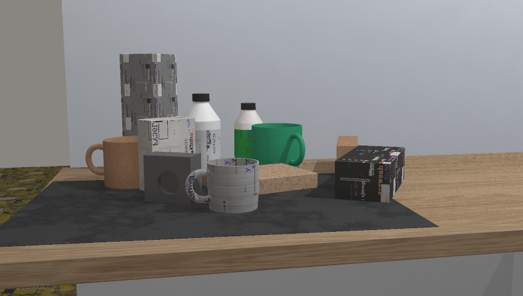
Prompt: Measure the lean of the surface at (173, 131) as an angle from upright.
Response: 0 deg.

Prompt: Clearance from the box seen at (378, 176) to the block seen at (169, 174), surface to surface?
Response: 19.7 centimetres.

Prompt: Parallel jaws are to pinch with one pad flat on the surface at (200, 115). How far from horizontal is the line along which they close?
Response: 35 deg.

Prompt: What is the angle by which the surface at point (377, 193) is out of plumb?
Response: 0 deg.

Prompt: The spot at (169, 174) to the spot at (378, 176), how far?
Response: 30.1 centimetres.

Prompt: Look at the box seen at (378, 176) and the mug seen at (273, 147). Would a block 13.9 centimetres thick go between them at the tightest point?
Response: Nope.

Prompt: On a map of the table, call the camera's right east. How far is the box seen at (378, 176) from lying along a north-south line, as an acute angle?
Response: 21 deg.

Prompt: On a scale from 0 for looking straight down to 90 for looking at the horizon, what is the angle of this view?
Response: 82 deg.

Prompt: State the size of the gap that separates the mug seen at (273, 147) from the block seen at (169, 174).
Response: 22.5 centimetres.

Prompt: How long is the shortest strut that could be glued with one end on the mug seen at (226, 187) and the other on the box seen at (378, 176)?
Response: 12.0 centimetres.

